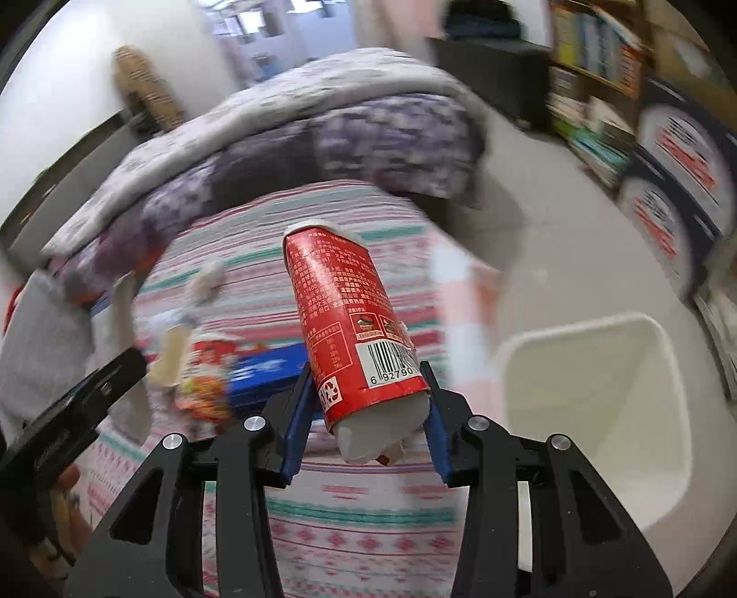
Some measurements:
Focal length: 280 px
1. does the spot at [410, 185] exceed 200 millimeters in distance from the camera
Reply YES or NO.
YES.
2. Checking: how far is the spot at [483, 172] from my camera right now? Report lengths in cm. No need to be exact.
81
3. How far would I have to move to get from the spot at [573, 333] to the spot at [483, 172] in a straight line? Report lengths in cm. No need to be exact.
76
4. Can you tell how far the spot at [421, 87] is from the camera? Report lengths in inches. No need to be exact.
17
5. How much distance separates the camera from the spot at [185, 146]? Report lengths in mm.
541
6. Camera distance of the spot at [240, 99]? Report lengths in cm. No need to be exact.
99
